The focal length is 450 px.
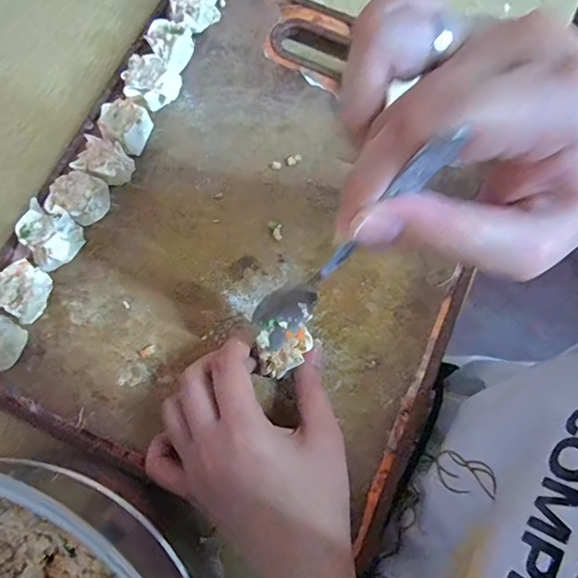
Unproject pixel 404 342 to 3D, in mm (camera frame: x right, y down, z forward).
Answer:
(77, 36, 307)

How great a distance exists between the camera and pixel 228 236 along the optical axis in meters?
0.318

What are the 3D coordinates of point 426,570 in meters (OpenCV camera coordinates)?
(0.079, 0.163, 0.261)

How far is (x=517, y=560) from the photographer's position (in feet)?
0.660

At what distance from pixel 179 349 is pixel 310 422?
0.098m

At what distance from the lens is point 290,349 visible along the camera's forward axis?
278 mm

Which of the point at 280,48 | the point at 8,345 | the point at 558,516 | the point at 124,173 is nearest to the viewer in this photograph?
the point at 558,516

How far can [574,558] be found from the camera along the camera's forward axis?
189mm

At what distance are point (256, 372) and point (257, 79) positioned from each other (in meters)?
0.224

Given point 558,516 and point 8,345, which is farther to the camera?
point 8,345

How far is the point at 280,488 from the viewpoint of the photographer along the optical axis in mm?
226

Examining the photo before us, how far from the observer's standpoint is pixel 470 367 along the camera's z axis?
0.375 meters

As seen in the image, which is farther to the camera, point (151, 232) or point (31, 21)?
point (31, 21)

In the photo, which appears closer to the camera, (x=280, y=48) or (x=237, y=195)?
(x=237, y=195)

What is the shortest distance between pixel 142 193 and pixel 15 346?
13.2 cm

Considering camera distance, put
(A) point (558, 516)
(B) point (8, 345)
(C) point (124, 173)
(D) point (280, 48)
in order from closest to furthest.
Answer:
1. (A) point (558, 516)
2. (B) point (8, 345)
3. (C) point (124, 173)
4. (D) point (280, 48)

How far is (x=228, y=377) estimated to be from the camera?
248mm

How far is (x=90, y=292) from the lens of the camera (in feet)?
0.981

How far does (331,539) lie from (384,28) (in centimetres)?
22.5

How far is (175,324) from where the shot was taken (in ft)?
0.979

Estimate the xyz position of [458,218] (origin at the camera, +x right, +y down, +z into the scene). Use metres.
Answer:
(0.054, -0.022, 0.148)

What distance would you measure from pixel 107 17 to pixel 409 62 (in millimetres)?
327

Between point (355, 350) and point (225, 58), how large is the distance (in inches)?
9.64
